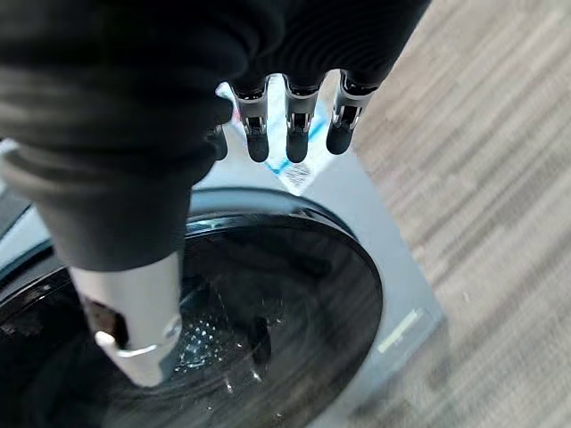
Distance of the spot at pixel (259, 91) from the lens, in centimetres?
Around 11.6 cm.

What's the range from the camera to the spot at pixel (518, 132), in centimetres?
Around 64.4 cm.

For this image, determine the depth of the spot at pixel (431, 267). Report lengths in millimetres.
Around 604 mm.

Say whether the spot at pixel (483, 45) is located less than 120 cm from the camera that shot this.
Yes.

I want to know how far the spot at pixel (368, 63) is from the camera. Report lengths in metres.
Around 0.085 m.

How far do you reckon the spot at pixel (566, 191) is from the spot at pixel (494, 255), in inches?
Around 7.1 in.

